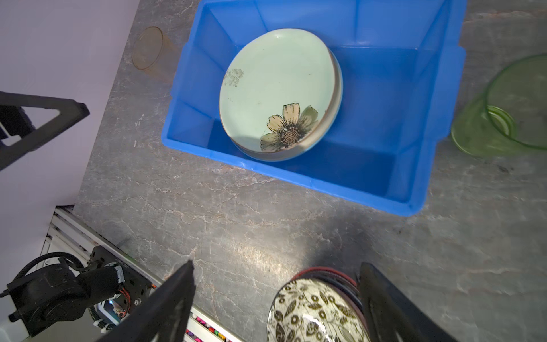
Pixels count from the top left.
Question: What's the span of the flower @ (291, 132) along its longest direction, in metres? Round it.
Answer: 0.10

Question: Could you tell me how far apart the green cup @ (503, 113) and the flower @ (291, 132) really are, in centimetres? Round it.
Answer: 27

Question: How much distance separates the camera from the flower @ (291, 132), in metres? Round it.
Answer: 0.30

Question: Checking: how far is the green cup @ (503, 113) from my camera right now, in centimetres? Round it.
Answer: 25

